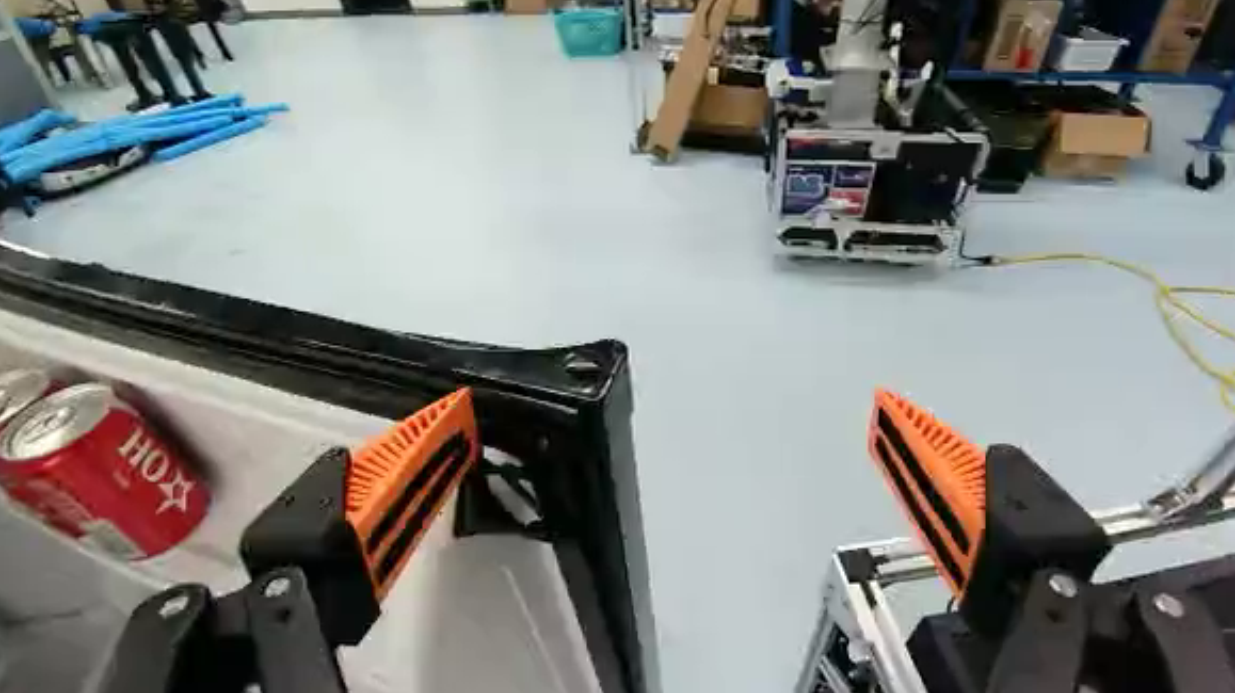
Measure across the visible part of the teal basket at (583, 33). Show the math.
True span ≈ 49.4 cm
Opposite edges: (557, 33), (621, 33)
Span in the image = 621 - 557 = 64 px
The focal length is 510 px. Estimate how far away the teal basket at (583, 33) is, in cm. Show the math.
Distance = focal length × true span / span in the image = 510 × 49.4 / 64 = 393.7 cm
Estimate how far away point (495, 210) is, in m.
2.016
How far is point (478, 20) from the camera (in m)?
5.621
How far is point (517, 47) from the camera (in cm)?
442.2
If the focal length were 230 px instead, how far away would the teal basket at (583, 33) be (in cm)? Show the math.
Distance = focal length × true span / span in the image = 230 × 49.4 / 64 = 177.5 cm
